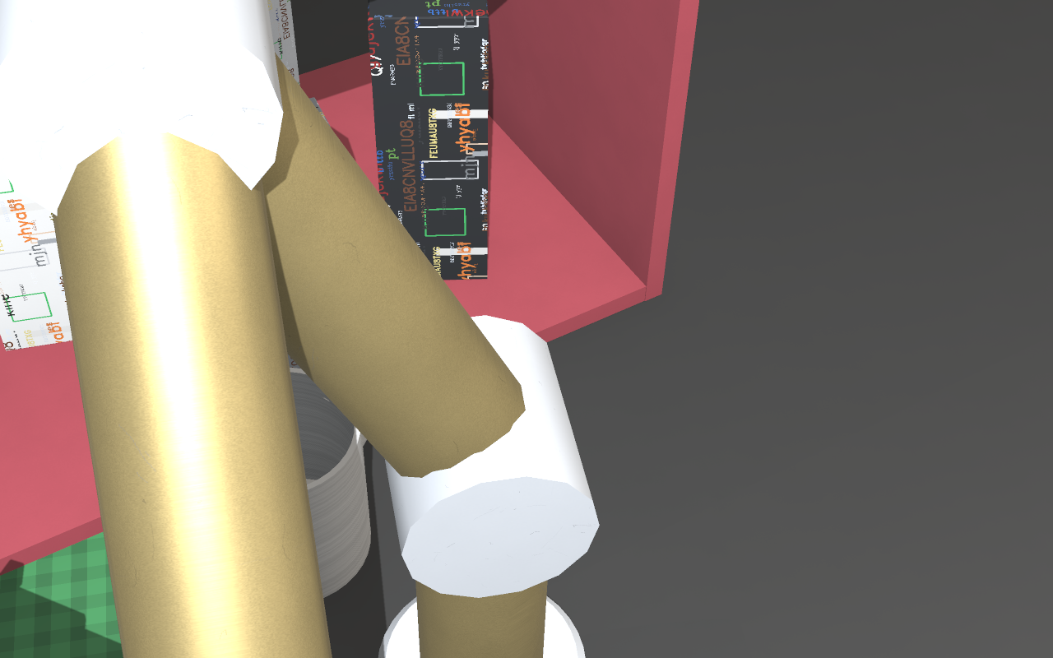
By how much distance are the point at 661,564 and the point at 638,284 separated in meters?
0.20

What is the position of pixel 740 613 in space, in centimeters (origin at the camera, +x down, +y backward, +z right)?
(14.6, -74.5, 11.0)

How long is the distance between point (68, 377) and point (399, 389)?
1.318 ft

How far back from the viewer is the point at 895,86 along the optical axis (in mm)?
1057

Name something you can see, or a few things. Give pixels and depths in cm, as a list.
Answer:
- box (433, 125): 80.0 cm

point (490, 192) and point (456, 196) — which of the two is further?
point (490, 192)

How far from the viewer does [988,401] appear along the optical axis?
0.85 meters

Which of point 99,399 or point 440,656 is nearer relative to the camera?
point 99,399

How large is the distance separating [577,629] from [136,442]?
393mm

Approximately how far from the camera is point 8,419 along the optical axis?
80.5cm

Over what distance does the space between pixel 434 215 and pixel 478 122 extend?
7.3cm

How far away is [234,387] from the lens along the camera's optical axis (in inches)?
15.37

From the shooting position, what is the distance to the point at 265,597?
395mm

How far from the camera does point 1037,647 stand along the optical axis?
0.73 meters

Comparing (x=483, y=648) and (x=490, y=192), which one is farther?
(x=490, y=192)

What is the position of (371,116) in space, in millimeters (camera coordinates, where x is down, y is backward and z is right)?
(-146, -997, -107)

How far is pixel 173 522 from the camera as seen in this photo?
0.39m

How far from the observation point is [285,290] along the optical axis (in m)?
0.45
